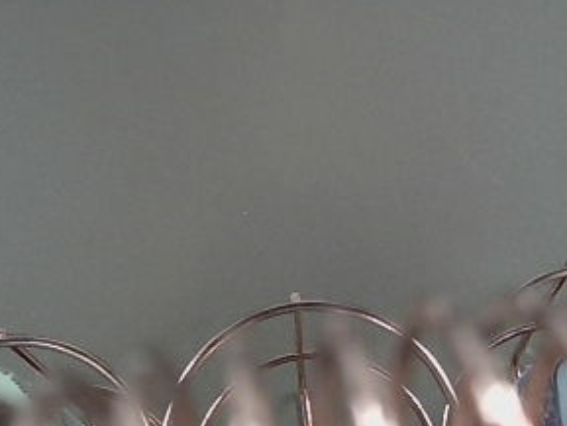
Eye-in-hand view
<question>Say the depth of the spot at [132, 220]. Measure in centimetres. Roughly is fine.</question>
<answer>roughly 45 centimeters</answer>
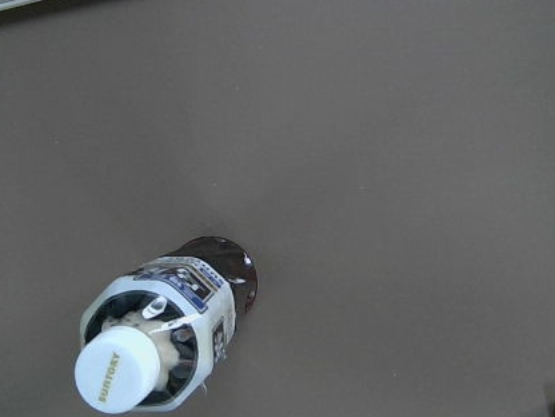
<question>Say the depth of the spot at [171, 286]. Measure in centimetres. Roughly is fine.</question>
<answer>roughly 27 centimeters</answer>
